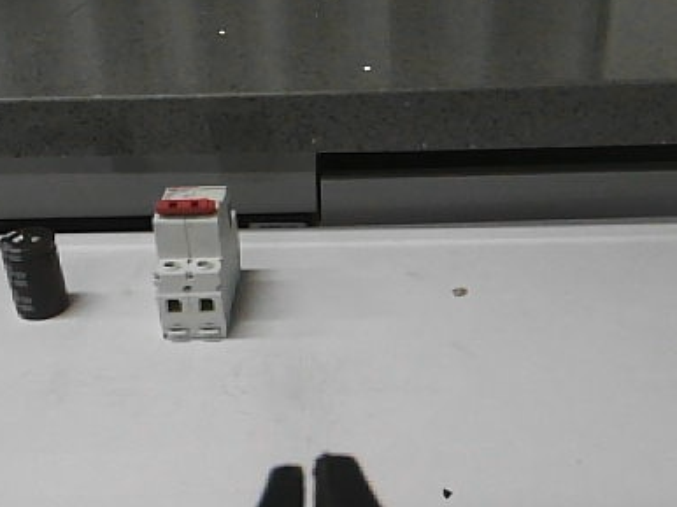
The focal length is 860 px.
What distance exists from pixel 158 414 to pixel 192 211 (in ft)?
0.36

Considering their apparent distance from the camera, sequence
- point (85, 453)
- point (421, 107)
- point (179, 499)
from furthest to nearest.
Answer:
point (421, 107) → point (85, 453) → point (179, 499)

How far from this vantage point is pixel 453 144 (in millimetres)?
541

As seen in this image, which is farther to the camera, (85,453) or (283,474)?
(85,453)

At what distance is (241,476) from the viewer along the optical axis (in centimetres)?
37.3

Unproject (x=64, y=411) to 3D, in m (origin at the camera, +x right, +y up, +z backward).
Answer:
(-0.134, -0.077, -0.417)

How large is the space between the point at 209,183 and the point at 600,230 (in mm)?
260

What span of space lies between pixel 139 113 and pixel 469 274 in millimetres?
224

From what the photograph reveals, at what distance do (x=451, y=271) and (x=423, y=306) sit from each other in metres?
0.05

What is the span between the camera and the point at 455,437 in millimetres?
393

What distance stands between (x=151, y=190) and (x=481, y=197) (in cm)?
22.3

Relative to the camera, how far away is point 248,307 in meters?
0.50

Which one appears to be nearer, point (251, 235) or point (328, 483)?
point (328, 483)

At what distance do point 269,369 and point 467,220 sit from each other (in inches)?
8.60

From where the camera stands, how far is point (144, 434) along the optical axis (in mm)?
400

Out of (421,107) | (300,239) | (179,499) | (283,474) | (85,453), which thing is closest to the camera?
(283,474)

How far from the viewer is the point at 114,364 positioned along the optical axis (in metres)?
0.45

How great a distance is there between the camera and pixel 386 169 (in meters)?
0.60

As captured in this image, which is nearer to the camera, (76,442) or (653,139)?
(76,442)

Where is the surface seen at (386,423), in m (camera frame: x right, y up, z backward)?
(0.023, -0.080, -0.403)

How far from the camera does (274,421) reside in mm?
406

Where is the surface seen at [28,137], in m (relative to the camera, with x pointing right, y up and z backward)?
(-0.193, 0.072, -0.537)

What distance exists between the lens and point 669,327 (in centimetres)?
47.0
